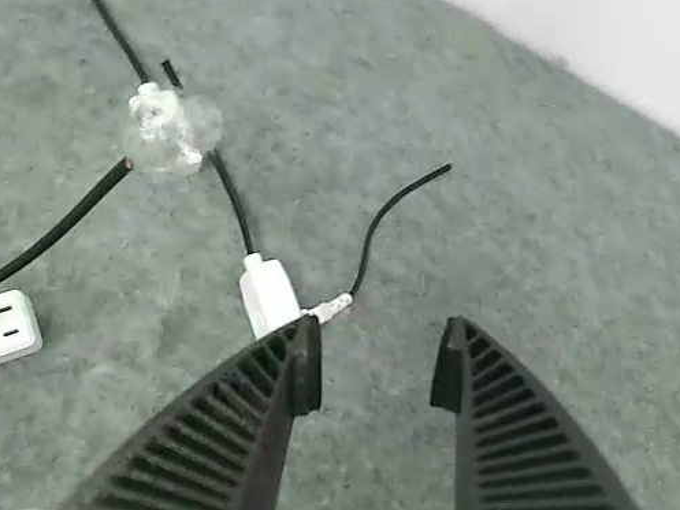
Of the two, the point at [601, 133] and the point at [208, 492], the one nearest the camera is the point at [208, 492].
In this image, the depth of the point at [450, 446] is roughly 38.0cm.
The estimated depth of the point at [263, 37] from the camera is 42.6cm.
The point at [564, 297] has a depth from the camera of 44.0cm.
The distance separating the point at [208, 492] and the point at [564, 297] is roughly 39.7cm.
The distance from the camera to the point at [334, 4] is 45.5cm.
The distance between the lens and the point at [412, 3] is 48.0cm.
